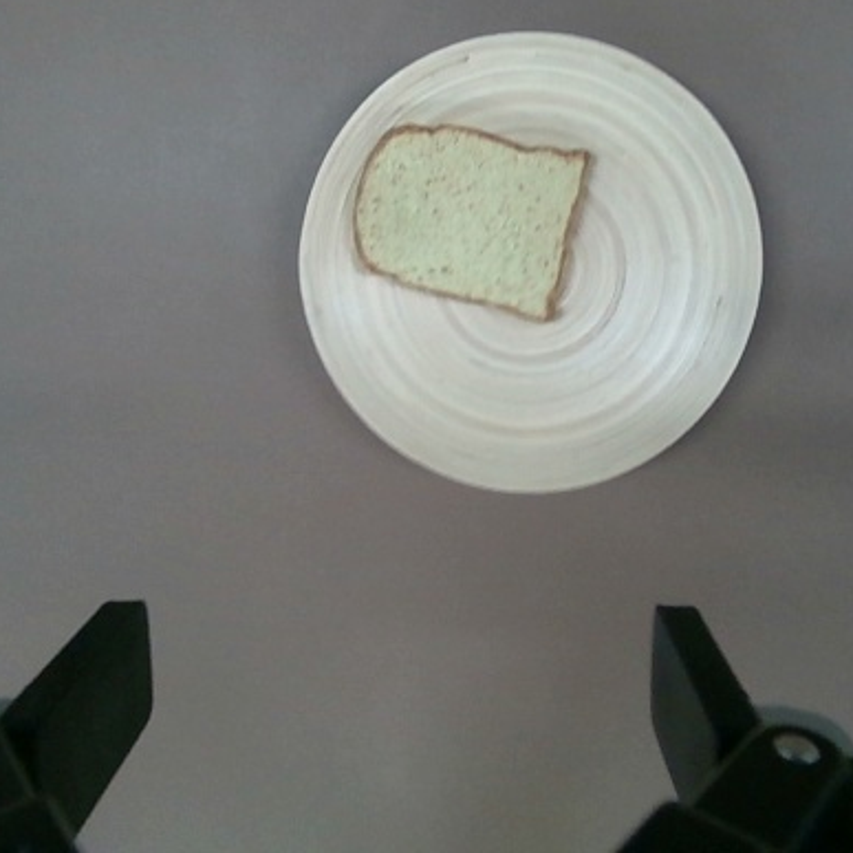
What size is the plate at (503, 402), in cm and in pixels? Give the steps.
True size: about 30.7 cm
Edges: (300, 263), (761, 263)
Size in pixels = 761 - 300 = 461 px
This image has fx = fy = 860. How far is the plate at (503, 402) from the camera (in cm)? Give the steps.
Distance from the camera = focal length * true size / size in pixels = 860 * 30.7 / 461 = 57.3 cm
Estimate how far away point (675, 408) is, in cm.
57.1
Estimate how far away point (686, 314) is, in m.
0.568
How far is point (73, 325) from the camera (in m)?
0.641
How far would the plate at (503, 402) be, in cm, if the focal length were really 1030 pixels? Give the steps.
Distance from the camera = focal length * true size / size in pixels = 1030 * 30.7 / 461 = 68.6 cm
